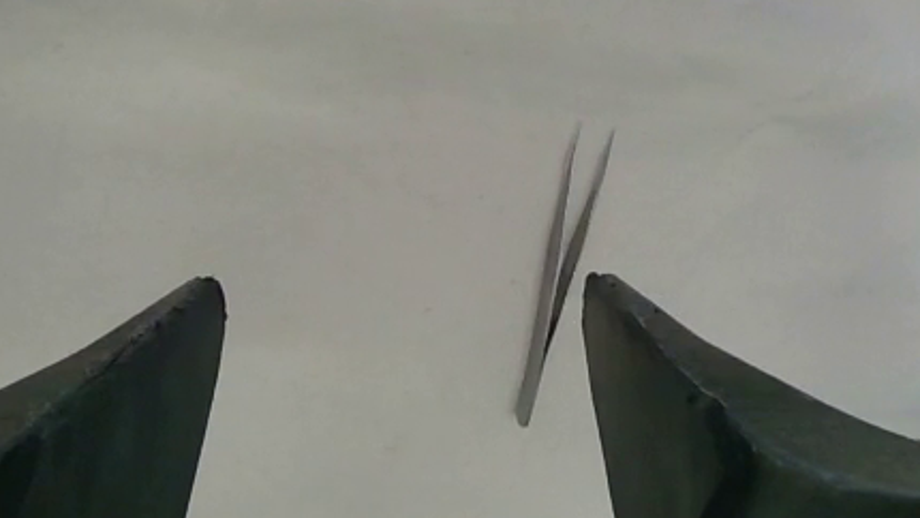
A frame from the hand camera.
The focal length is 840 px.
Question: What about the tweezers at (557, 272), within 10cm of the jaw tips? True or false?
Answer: false

